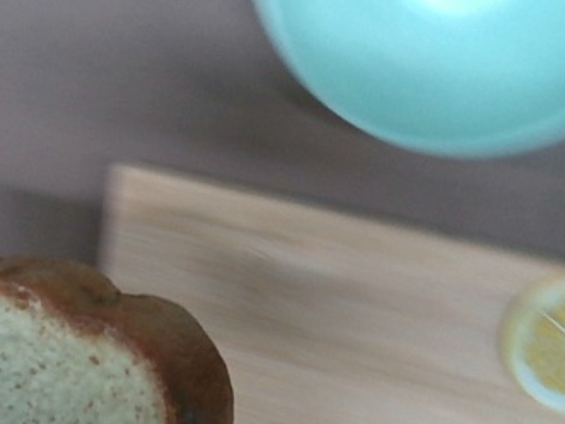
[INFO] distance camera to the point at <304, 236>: 28.5 centimetres
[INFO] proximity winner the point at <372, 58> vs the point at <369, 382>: the point at <372, 58>
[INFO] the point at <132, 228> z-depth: 29.6 centimetres
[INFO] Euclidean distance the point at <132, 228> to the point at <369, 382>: 12.7 centimetres
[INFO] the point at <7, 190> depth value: 31.1 centimetres
